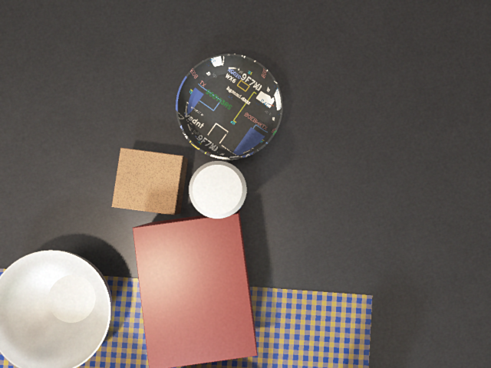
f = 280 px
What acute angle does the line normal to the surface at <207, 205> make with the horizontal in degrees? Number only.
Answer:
90
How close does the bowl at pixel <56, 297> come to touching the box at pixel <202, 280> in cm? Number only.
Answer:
4.4
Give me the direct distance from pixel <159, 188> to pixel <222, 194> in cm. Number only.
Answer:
13.2
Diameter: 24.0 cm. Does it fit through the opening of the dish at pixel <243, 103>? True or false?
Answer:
false
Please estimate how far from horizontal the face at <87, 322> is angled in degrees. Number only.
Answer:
32
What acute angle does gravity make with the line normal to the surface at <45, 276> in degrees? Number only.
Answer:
35
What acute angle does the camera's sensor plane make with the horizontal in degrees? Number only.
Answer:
2
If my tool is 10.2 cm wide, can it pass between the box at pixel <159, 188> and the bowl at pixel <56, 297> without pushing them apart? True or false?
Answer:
false
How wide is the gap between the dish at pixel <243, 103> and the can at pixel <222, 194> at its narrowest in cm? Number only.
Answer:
1.4
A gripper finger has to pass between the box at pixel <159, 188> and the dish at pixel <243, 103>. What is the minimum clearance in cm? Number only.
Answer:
1.8
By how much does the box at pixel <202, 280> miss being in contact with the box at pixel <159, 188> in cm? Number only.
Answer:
0.7
